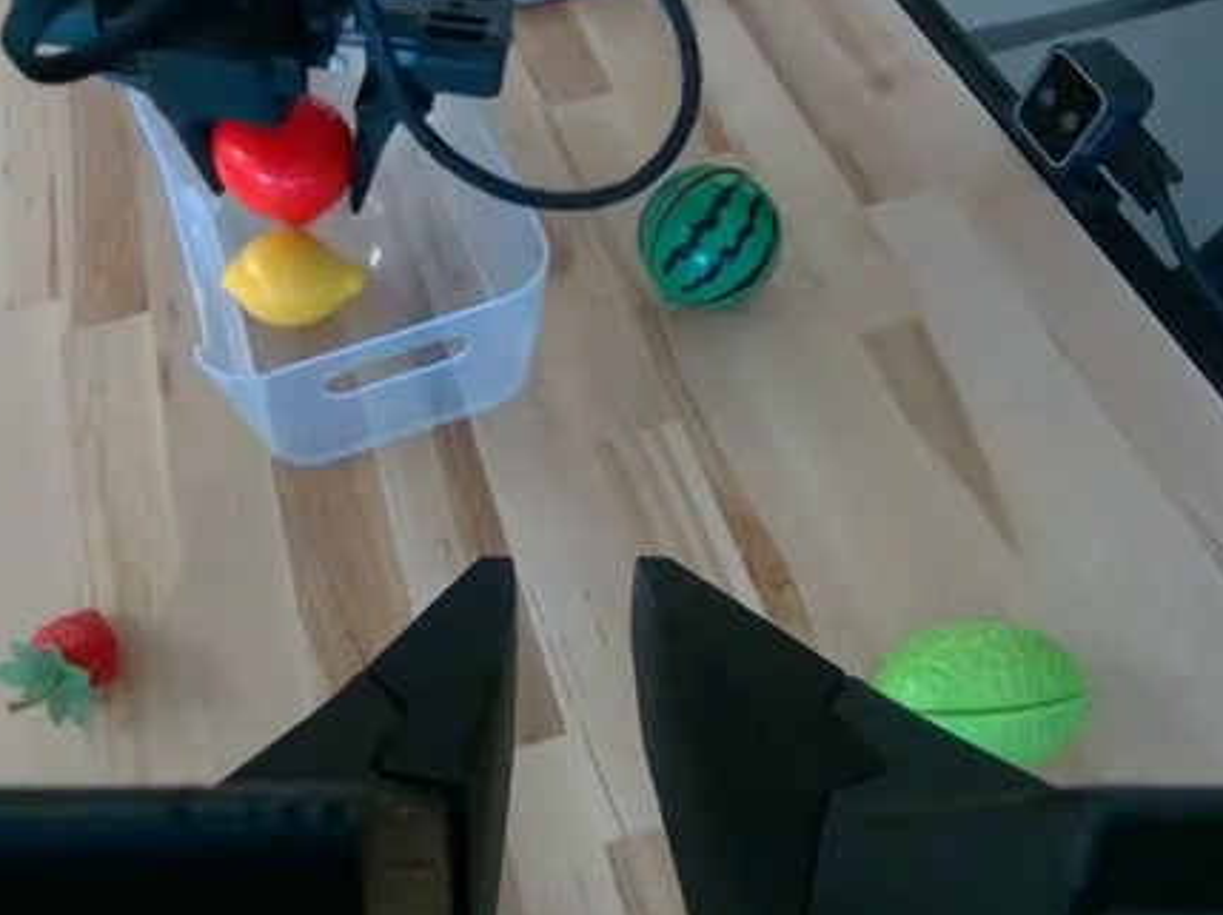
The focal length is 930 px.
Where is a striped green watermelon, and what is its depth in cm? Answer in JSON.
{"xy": [711, 232], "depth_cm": 39.5}
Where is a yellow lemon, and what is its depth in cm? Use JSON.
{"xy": [292, 280], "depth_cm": 40.5}
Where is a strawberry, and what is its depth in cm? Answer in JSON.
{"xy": [64, 665], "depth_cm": 33.1}
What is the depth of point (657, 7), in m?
0.547
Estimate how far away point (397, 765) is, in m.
0.060
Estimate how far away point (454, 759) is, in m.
0.061
